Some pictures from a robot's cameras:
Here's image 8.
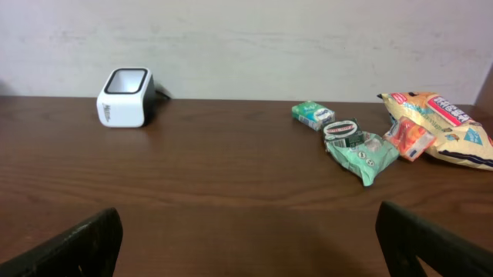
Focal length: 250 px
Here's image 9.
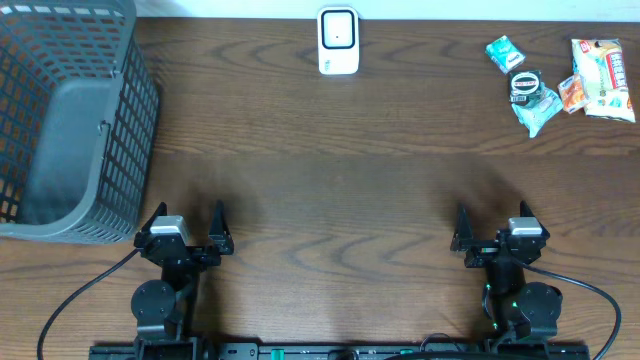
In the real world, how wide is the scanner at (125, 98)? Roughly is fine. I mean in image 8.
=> 106mm
